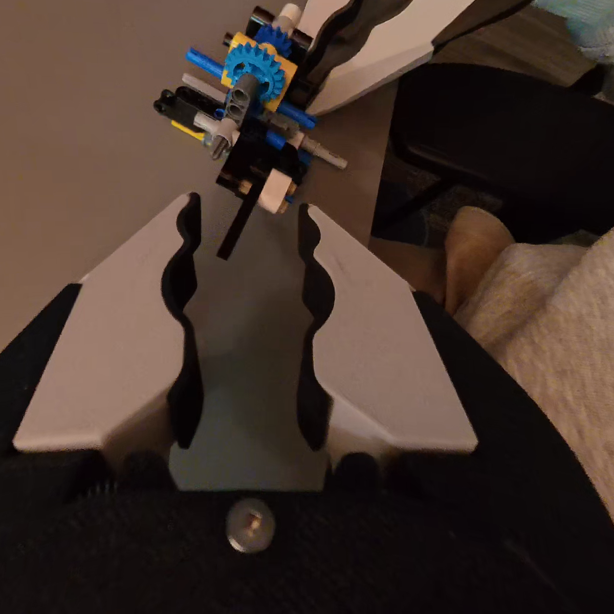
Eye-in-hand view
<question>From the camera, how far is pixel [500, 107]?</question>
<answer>~25.1 cm</answer>
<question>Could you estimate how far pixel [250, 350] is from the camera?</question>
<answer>~16.6 cm</answer>
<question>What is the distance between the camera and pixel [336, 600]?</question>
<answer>~5.0 cm</answer>
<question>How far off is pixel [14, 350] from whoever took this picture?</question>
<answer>~7.4 cm</answer>
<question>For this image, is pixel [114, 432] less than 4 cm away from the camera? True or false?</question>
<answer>False</answer>
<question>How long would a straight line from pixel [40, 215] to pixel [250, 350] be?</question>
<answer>~9.7 cm</answer>
